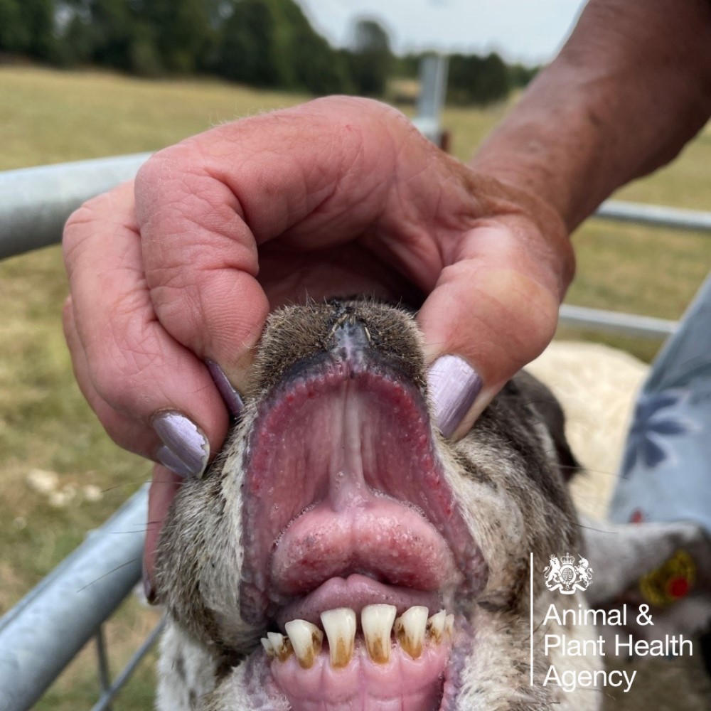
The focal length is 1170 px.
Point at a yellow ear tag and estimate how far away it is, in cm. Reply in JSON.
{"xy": [669, 580], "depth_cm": 51.3}
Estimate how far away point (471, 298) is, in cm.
34.5
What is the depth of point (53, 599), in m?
0.369
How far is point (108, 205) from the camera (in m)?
0.372
